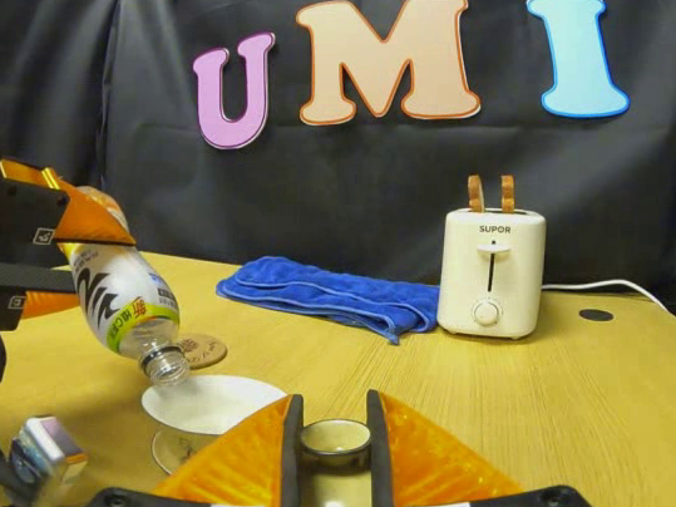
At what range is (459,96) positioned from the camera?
0.69 metres

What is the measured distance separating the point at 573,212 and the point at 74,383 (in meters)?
0.77

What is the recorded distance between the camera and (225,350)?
0.42 metres

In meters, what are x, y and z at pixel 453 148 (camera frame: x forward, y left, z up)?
(0.725, -0.222, 0.225)

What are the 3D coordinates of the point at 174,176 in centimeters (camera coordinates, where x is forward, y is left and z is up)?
(103.6, 45.6, 23.8)

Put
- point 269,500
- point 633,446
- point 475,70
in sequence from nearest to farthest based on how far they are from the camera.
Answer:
point 269,500 < point 633,446 < point 475,70

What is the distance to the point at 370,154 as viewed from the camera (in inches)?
31.63

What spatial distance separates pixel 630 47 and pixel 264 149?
84.0 centimetres

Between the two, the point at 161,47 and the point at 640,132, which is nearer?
the point at 640,132

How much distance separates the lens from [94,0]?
0.97 m

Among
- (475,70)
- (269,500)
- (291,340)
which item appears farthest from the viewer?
(475,70)

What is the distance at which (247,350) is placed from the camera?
1.417ft

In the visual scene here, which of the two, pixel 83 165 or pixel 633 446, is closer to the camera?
pixel 633 446

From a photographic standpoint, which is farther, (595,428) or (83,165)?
(83,165)

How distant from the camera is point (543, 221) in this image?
1.389 ft

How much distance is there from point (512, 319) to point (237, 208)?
72.7cm

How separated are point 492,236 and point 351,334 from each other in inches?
8.51

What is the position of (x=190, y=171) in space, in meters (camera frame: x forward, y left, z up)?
(1.013, 0.401, 0.247)

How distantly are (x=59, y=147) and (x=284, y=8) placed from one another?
84.8cm

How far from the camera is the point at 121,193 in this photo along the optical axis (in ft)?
3.72

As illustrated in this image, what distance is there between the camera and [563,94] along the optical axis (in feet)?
1.94

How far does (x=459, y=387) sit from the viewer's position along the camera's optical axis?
0.35m

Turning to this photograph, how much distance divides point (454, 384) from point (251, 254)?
705 millimetres
